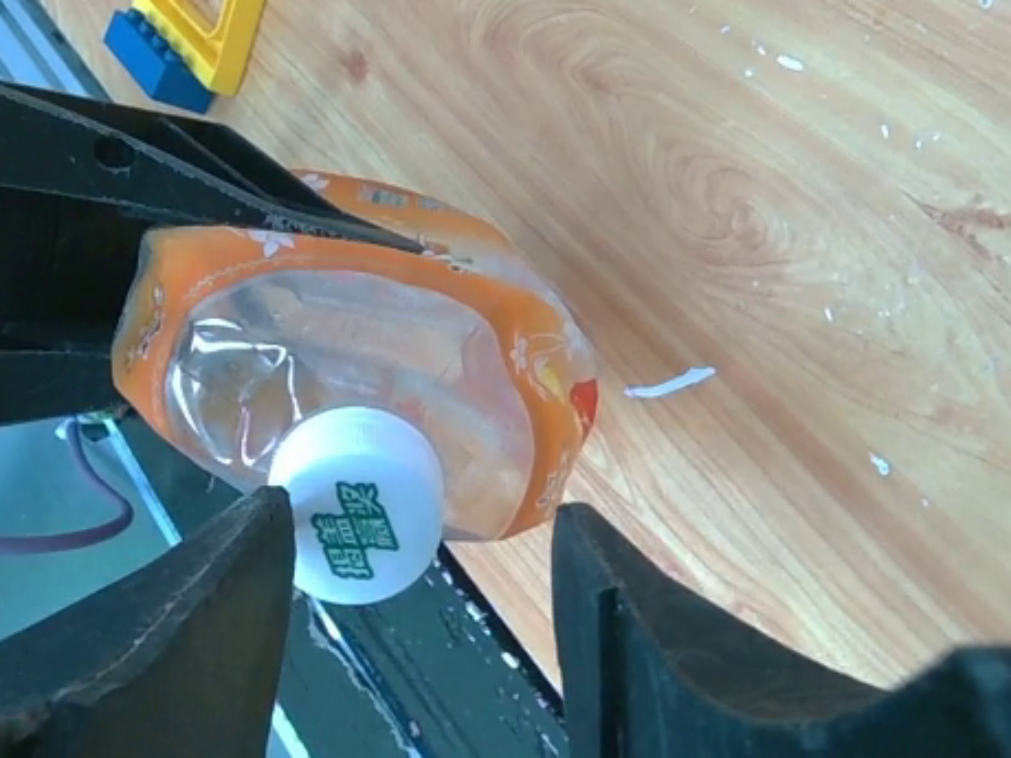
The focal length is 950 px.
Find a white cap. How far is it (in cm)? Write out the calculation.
Pixel: (352, 462)
Edges: (338, 410), (387, 597)
Span in the image = √((387 - 338)² + (597 - 410)²) = 193 px
Real span ≈ 3.2 cm
Depth = focal length · real span / span in the image = 950 · 3.2 / 193 = 15.8 cm
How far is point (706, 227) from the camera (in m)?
0.305
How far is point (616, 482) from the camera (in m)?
0.324
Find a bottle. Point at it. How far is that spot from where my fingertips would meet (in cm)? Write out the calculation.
Where the fingertips would meet: pixel (418, 511), depth ≈ 14.9 cm
Bottle: pixel (365, 374), depth ≈ 18.2 cm
Forward = object depth - fingertip depth = 18.2 - 14.9 = 3.3 cm
Right of the fingertips ≈ -1.1 cm
Down from the fingertips ≈ -2.2 cm
Straight-line distance = √(forward² + right² + down²) = √(3.3² + (-1.1)² + (-2.2)²) = 4.1 cm
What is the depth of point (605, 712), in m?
0.091
